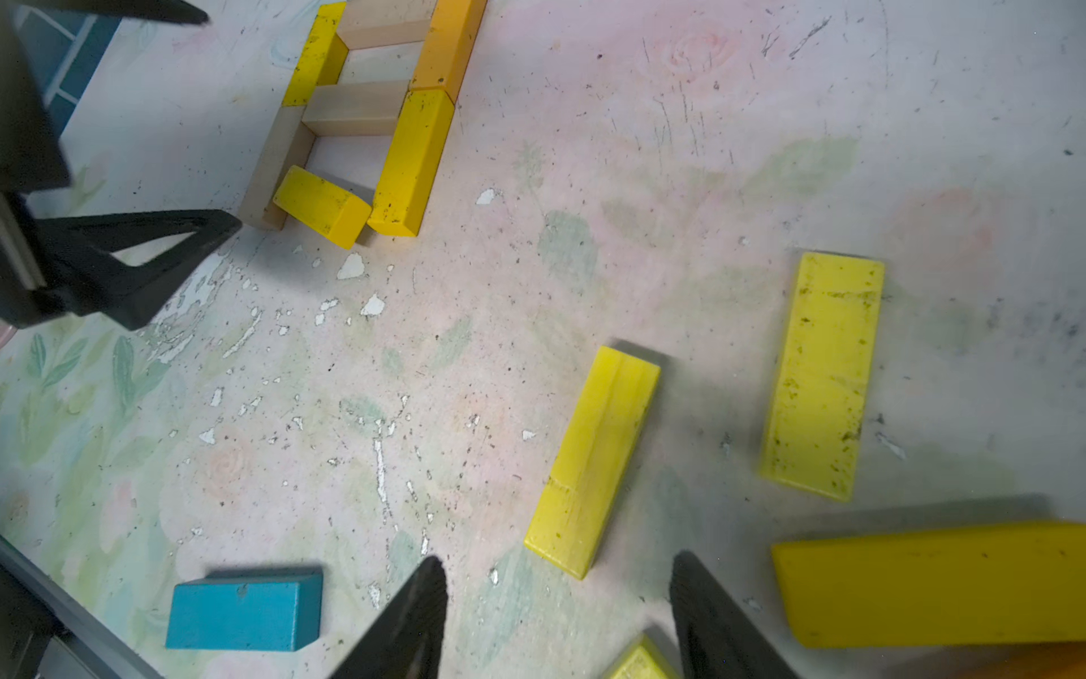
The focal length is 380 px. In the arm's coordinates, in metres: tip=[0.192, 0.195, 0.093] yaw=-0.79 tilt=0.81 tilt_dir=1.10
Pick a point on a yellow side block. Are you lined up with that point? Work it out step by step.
Yellow side block: pixel (990, 583)
Where the gripper would land if it went straight down: (602, 531)
Gap right in the image ≈ 0.124 m
Gap up in the image ≈ -0.009 m
Image right, in the arm's axes = (cos(yaw), sin(yaw)) = (cos(-0.79), sin(-0.79)) = (0.704, -0.710)
Image up, in the arm's axes = (-sin(yaw), cos(yaw)) = (0.710, 0.704)
Move = gap right · image right + gap up · image up = 0.124 · (0.704, -0.710) + (-0.009) · (0.710, 0.704) = (0.081, -0.094) m
New position = tip + move = (0.192, 0.195) + (0.081, -0.094) = (0.273, 0.101) m
Distance to move = √(0.081² + (-0.094)²) = 0.124 m
Lined up (within 0.02 m)? 0.124 ≥ 0.02, so no
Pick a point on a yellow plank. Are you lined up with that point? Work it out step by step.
Yellow plank: pixel (413, 159)
Where the gripper would land if it went straight down: (602, 531)
Gap right in the image ≈ -0.113 m
Gap up in the image ≈ 0.199 m
Image right, in the arm's axes = (cos(yaw), sin(yaw)) = (cos(-0.79), sin(-0.79)) = (0.704, -0.710)
Image up, in the arm's axes = (-sin(yaw), cos(yaw)) = (0.710, 0.704)
Move = gap right · image right + gap up · image up = -0.113 · (0.704, -0.710) + 0.199 · (0.710, 0.704) = (0.062, 0.220) m
New position = tip + move = (0.192, 0.195) + (0.062, 0.220) = (0.254, 0.415) m
Distance to move = √(0.062² + 0.220²) = 0.229 m
Lined up (within 0.02 m)? 0.229 ≥ 0.02, so no
